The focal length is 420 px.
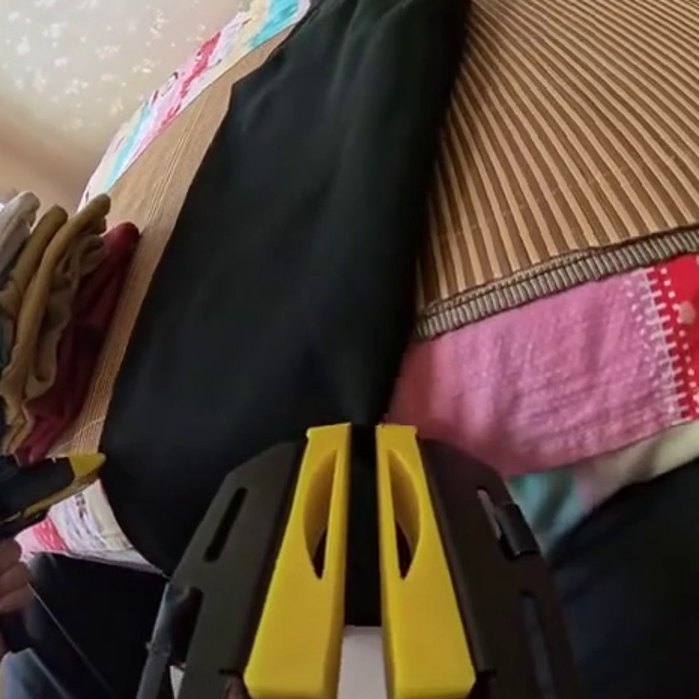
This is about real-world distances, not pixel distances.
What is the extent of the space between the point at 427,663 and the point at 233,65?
1005 millimetres

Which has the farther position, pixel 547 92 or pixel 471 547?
pixel 547 92

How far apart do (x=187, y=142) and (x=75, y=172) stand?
1.522m

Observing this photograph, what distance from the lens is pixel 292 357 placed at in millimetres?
210

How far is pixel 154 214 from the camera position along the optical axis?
0.556 metres

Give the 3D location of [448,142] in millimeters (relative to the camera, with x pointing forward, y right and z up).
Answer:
(233, 57, 123)

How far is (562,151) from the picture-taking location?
0.181 m

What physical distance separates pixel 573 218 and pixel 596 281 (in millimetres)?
33

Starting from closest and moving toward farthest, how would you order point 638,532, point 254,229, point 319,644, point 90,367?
1. point 319,644
2. point 638,532
3. point 254,229
4. point 90,367

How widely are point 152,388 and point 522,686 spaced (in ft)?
0.969

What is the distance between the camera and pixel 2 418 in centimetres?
40.1

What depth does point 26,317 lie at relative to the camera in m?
0.380

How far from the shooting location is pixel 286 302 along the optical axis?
0.758ft

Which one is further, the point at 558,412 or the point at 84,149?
the point at 84,149

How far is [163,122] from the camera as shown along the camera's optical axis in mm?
944

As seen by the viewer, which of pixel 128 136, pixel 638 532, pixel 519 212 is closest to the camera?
pixel 638 532

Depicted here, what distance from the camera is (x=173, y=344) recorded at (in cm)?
29.1

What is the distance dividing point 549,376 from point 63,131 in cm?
214.2

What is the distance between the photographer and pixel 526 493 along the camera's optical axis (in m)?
0.160

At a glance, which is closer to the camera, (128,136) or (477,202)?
(477,202)

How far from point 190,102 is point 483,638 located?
1.065 meters

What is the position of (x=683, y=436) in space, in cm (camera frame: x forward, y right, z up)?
(12.6, 12.5, -2.6)

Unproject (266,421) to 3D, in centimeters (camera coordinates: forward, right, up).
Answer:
(20.7, -4.2, -3.5)
